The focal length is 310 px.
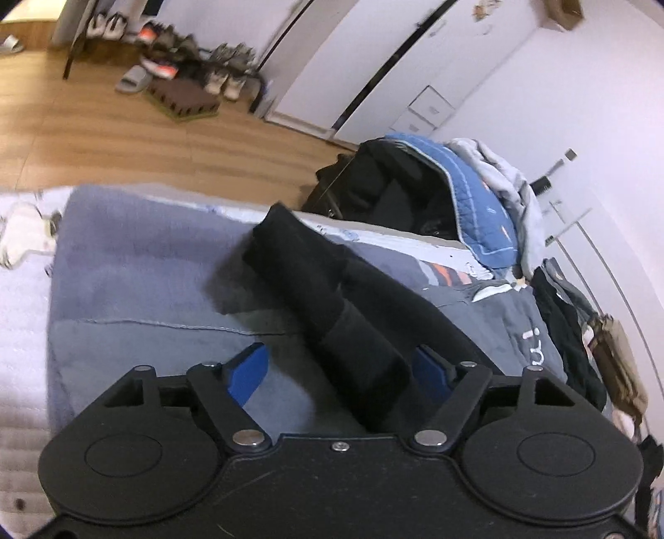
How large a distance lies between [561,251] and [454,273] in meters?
1.458

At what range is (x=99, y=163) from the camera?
2.197 ft

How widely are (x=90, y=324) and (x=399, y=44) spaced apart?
1.697 m

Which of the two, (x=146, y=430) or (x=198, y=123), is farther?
(x=198, y=123)

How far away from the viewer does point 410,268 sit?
33.8 centimetres

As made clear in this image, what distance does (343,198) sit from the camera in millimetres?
782

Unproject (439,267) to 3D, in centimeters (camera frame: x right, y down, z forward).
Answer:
(13.1, -0.9, 40.0)

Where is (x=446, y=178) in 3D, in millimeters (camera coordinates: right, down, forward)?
(233, -213, 634)

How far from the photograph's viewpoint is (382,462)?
0.179ft

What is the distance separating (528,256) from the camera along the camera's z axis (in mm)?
789

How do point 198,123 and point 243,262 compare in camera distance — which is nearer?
point 243,262

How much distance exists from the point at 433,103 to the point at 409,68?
1.275ft

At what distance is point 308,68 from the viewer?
3.919 ft

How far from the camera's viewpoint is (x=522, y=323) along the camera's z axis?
43.0 centimetres

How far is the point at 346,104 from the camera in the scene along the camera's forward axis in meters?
1.488

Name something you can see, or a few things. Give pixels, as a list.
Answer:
- white under-layer [21, 315]
- grey quilted bedspread [137, 290]

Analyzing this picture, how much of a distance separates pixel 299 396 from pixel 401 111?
188.7cm

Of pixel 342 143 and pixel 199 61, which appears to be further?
pixel 342 143
